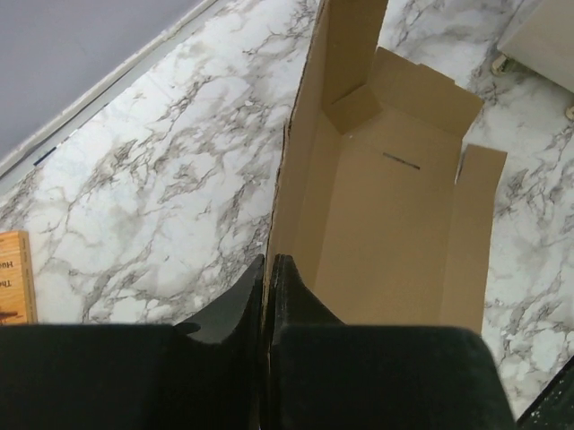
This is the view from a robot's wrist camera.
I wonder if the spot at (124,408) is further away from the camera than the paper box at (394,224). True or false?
false

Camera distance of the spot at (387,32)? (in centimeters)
53.1 cm

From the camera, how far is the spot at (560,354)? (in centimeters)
46.2 cm

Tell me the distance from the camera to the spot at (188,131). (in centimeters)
50.5 cm

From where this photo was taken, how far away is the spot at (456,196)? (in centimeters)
47.9 cm

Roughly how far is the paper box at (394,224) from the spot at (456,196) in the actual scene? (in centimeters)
10.4 cm

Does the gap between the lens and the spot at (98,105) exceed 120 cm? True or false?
false

